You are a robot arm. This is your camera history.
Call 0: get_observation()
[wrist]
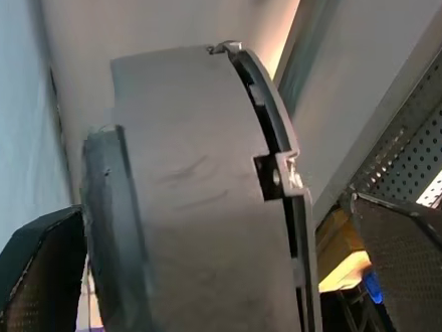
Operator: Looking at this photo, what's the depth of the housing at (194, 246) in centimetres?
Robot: 7.3 cm
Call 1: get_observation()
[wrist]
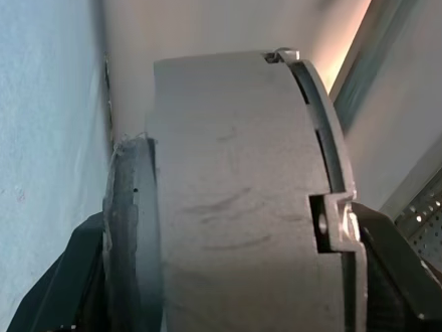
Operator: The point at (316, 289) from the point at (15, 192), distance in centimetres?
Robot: 26.8 cm
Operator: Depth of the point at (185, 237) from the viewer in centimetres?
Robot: 6.7 cm
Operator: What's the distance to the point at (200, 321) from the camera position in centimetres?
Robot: 6.6 cm
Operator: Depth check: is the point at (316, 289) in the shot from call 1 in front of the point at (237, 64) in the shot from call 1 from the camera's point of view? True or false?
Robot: true
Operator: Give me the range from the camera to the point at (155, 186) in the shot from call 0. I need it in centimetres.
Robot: 7.5 cm
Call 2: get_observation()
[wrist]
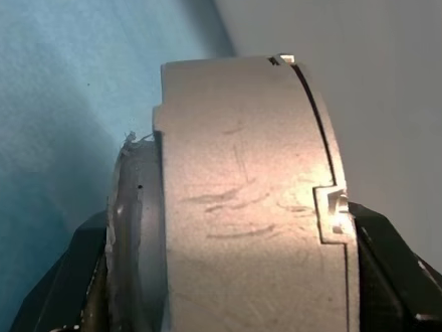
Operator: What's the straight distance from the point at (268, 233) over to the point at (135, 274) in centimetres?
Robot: 2.5 cm
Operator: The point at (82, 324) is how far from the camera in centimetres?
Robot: 6.2 cm
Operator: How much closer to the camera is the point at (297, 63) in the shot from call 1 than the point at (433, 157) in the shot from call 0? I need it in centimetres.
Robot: 63.3 cm
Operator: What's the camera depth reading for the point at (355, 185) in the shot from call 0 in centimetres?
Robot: 85.8 cm
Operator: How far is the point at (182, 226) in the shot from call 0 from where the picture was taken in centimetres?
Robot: 7.3 cm
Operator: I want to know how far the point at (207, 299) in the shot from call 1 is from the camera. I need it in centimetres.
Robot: 6.6 cm
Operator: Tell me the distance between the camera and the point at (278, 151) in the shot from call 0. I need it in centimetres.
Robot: 8.1 cm
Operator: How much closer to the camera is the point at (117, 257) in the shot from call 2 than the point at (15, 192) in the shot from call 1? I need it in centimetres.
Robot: 20.8 cm
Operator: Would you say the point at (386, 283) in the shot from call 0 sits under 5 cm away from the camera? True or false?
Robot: false
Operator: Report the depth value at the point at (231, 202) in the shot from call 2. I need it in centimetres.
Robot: 6.6 cm
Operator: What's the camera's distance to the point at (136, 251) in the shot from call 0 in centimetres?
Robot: 7.3 cm
